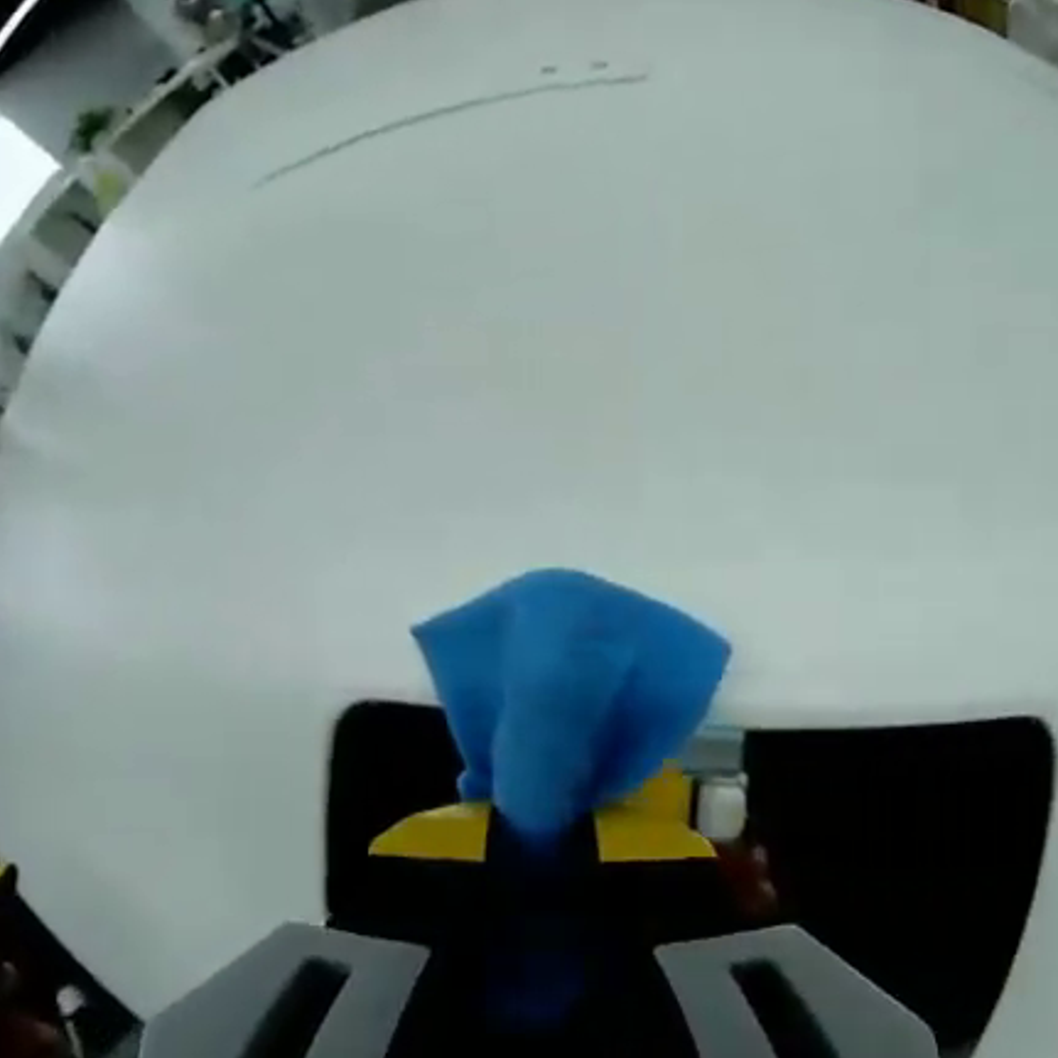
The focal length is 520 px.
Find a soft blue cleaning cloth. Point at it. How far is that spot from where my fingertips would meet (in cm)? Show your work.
Where the fingertips would meet: pixel (558, 785), depth ≈ 12.8 cm
Soft blue cleaning cloth: pixel (570, 678), depth ≈ 10.1 cm
Forward = object depth − fingertip depth = 10.1 − 12.8 = -2.7 cm
Right of the fingertips ≈ 0.0 cm
Down from the fingertips ≈ -3.5 cm
Total distance = √(forward² + right² + down²) = √((-2.7)² + 0.0² + (-3.5)²) = 4.4 cm
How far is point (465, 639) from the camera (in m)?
0.11
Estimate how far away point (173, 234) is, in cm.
31.2
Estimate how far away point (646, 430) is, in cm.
15.0
